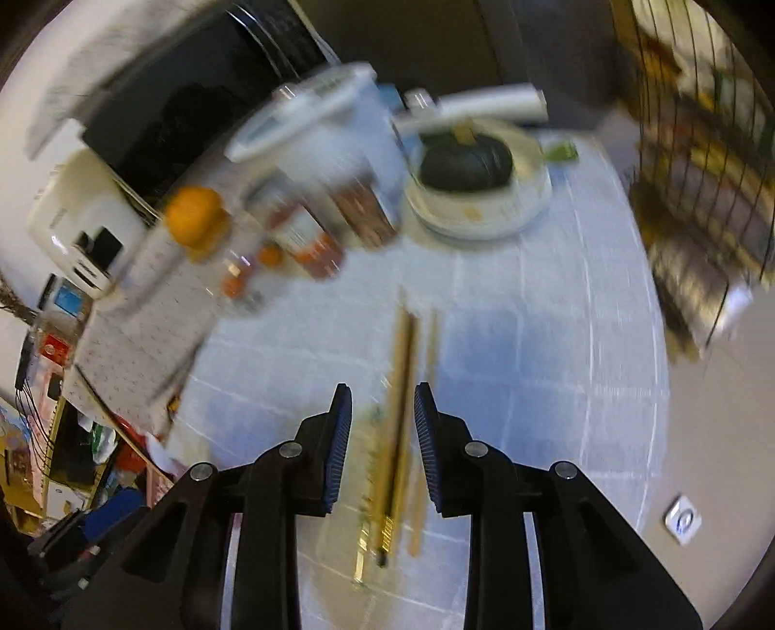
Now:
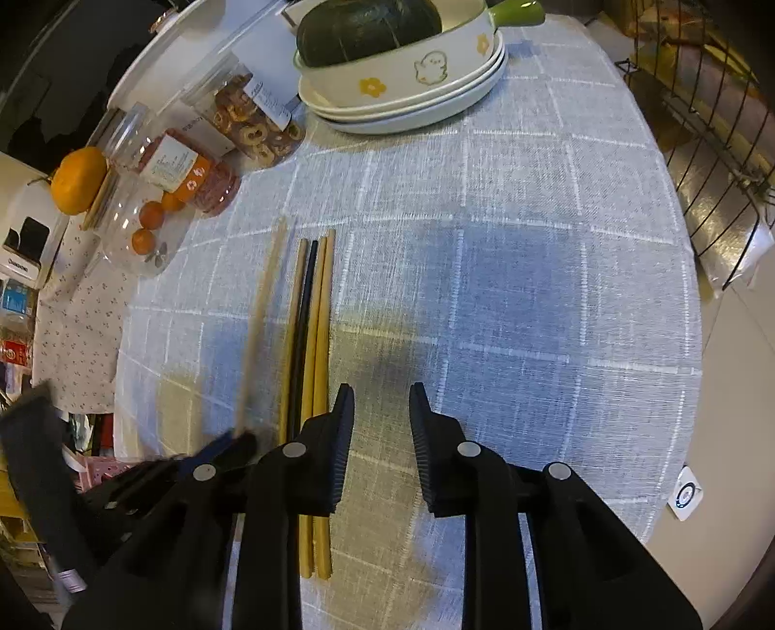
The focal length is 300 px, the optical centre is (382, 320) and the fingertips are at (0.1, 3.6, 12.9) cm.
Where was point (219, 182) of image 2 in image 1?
[330, 252]
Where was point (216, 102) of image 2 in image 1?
[348, 192]
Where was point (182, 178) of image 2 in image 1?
[308, 244]
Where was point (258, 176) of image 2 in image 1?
[366, 254]
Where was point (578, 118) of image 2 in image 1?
[593, 236]
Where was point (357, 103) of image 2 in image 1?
[458, 221]
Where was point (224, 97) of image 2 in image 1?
[355, 190]
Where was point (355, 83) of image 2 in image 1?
[461, 209]
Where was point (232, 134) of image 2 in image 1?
[351, 218]
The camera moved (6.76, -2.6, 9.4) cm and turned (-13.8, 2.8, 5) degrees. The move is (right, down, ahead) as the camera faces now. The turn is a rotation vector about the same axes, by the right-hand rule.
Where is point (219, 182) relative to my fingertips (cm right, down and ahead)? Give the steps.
Same point in image 1: (330, 252)
Lens distortion: too large to triangulate
Depth by eye ≈ 23.5 cm
Right of the camera ≈ -15.7 cm
Down from the camera ≈ -13.3 cm
From the fingertips = (right, down, depth) - fingertips = (-15.7, -13.3, 23.5) - (0.1, 3.6, 12.9) = (-15.8, -16.9, 10.6) cm
Would closing now pinch that exact spot? no
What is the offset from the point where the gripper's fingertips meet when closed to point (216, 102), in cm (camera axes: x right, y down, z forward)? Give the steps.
Same point in image 1: (348, 192)
Lens distortion: too large to triangulate
Depth by eye ≈ 16.2 cm
Right of the camera ≈ -13.2 cm
Down from the camera ≈ -17.4 cm
From the fingertips = (right, down, depth) - fingertips = (-13.2, -17.4, 16.2) - (0.1, 3.6, 12.9) = (-13.3, -21.0, 3.3) cm
Would closing now pinch that exact spot? no
